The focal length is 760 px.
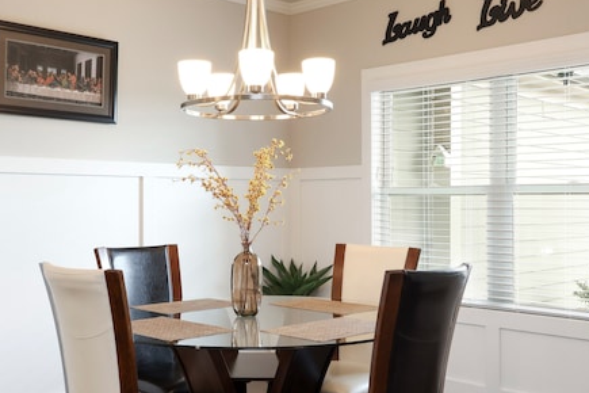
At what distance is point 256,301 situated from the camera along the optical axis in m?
2.92

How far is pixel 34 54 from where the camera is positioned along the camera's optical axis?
12.9 feet

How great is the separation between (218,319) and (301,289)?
7.26ft

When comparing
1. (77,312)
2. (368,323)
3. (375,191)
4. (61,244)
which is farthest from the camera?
(375,191)

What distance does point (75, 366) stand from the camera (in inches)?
92.9

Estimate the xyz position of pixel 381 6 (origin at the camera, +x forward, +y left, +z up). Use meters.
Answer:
(4.81, -0.54, 1.19)

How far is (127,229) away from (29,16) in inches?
51.0

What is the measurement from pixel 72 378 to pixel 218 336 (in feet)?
1.57

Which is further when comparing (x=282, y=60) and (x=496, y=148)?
(x=282, y=60)

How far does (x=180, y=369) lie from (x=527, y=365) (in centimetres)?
200

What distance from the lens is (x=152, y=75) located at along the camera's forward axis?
14.8ft

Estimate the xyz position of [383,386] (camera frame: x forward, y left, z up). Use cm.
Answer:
(223, -26, -55)

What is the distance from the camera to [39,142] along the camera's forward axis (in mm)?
3990

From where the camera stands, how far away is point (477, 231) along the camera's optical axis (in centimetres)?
443

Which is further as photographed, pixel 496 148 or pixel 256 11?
pixel 496 148

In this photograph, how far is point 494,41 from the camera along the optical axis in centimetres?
428

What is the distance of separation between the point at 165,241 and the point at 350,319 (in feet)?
6.61

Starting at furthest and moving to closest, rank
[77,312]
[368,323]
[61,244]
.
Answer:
1. [61,244]
2. [368,323]
3. [77,312]

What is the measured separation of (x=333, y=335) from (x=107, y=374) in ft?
2.40

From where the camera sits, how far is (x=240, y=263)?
114 inches

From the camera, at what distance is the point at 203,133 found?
4829 mm

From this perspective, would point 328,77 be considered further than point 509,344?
No

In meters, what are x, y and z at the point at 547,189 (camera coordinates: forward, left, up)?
(4.13, -1.34, 0.04)
